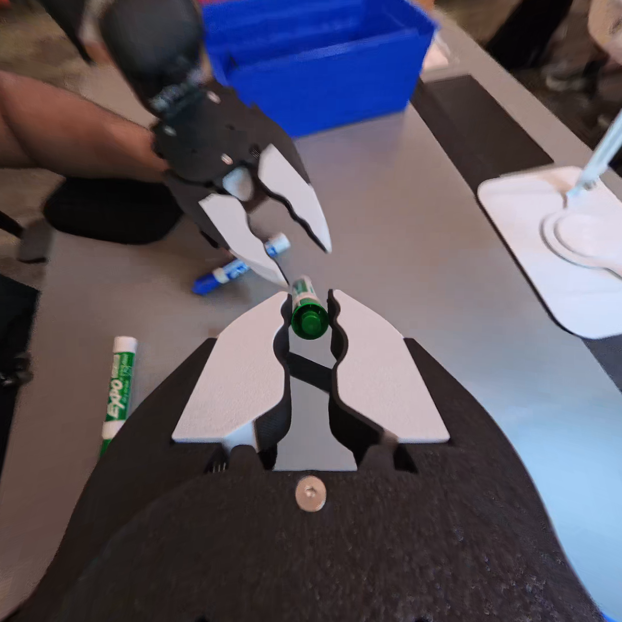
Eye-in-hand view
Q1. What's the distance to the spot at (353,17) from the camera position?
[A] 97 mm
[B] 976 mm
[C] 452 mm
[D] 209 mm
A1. [C]

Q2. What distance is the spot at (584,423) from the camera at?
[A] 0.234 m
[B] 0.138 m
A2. [A]

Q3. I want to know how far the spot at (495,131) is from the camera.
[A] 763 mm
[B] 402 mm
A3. [B]

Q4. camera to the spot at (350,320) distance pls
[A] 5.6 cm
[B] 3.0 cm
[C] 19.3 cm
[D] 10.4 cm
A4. [D]

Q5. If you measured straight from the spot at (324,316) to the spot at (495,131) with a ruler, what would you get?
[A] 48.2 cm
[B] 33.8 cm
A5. [A]

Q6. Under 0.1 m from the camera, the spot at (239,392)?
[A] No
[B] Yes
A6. [B]

